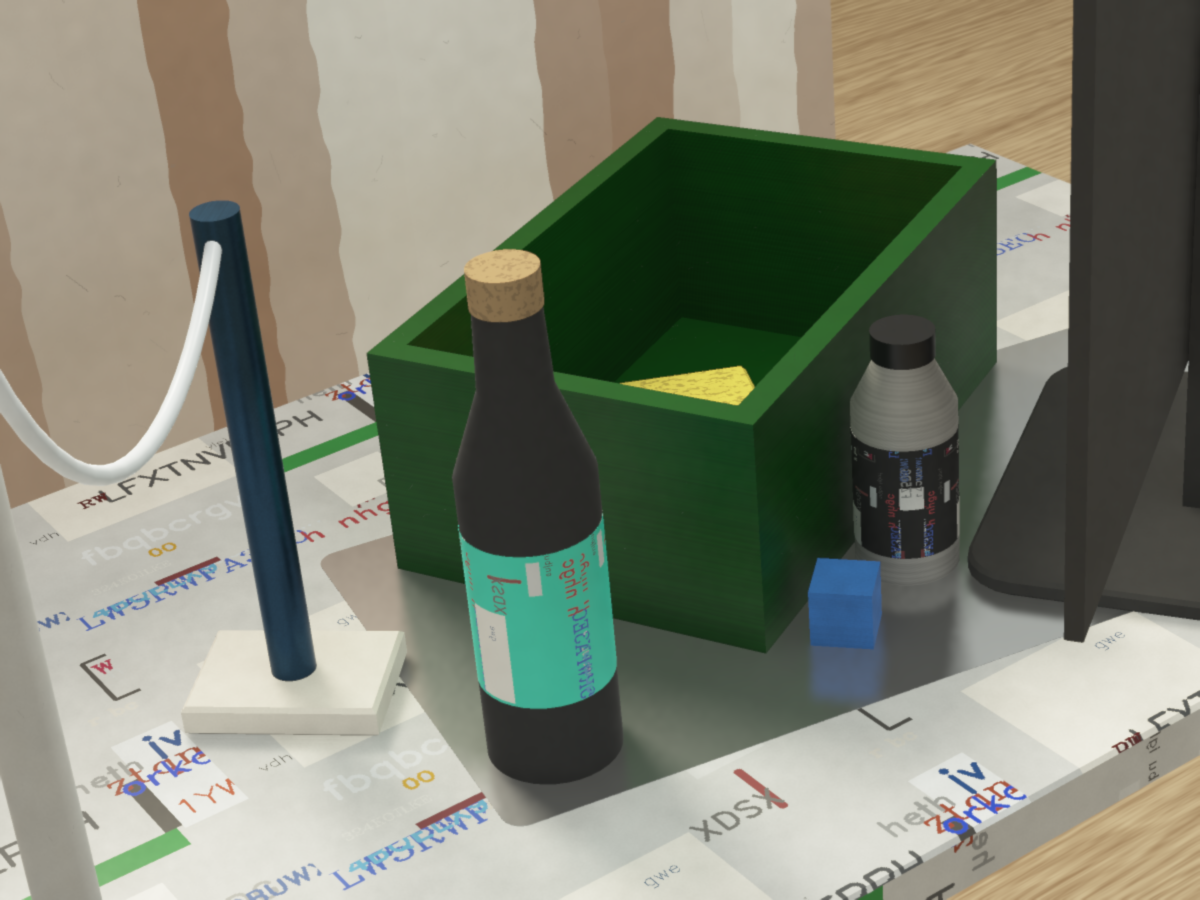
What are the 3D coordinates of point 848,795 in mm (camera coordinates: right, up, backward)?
(104, -144, -1024)

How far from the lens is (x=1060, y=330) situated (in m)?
1.368

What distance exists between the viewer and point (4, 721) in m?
0.782

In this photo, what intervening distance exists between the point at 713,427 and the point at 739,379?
0.177 metres

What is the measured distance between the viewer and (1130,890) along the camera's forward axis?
2.217 metres

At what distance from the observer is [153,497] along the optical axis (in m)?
1.289

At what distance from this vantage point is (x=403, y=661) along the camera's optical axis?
1132 millimetres

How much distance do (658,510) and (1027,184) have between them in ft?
1.752

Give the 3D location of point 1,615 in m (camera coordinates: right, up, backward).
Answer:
(-0.186, -0.052, -0.763)

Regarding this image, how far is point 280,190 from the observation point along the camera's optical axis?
149.5 cm

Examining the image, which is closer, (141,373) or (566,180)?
(141,373)

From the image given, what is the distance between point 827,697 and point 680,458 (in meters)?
0.124

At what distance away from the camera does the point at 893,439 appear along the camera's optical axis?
111.9 centimetres

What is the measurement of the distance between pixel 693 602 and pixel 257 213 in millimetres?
494

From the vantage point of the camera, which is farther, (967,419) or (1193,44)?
(967,419)

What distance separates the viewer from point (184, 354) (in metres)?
0.964

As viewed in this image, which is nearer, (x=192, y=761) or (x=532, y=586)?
(x=532, y=586)

